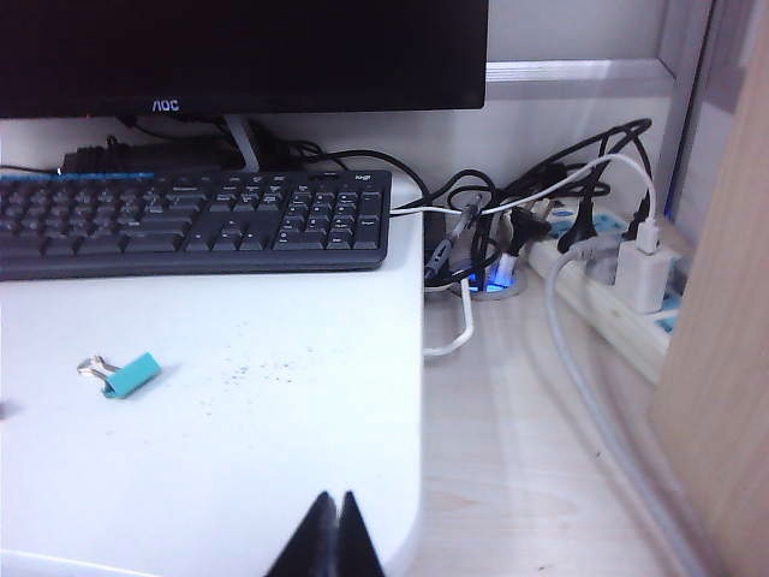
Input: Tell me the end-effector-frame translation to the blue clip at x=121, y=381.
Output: 0.131 m left, 0.105 m down, 0.148 m forward
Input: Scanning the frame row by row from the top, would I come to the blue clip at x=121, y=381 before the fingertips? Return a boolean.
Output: true
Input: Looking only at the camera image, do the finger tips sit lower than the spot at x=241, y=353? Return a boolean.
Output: true
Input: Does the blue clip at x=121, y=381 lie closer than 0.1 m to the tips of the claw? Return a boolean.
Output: false
